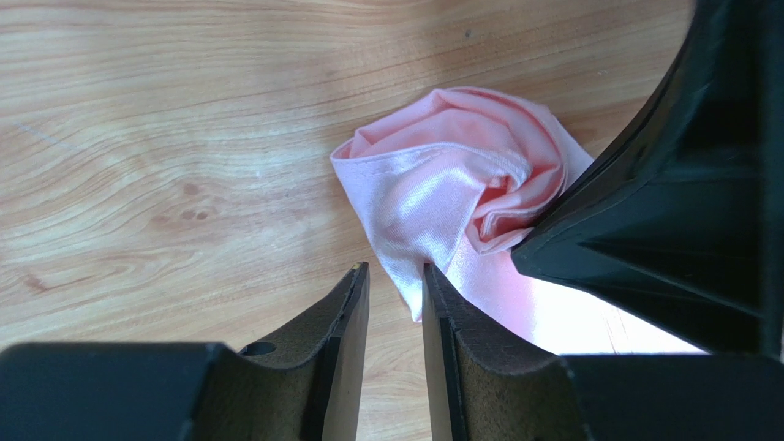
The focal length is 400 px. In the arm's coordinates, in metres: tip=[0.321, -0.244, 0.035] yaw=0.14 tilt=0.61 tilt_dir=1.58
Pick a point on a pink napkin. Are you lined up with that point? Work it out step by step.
Pink napkin: at (456, 169)
Spot straight below the gripper: (394, 271)
Offset right in the picture ≈ 0.021 m
Offset up in the picture ≈ 0.039 m
Picture right, in the arm's axes = (cos(yaw), sin(yaw)) = (cos(0.14), sin(0.14)) = (0.990, 0.140)
Picture up, in the arm's axes = (-sin(yaw), cos(yaw)) = (-0.140, 0.990)
Move = offset right × picture right + offset up × picture up = 0.021 × (0.990, 0.140) + 0.039 × (-0.140, 0.990) = (0.015, 0.042) m
New position = tip + move = (0.321, -0.244) + (0.015, 0.042) = (0.336, -0.202) m
Length of the move = √(0.015² + 0.042²) = 0.045 m
Lined up (within 0.02 m)? 0.045 ≥ 0.02, so no
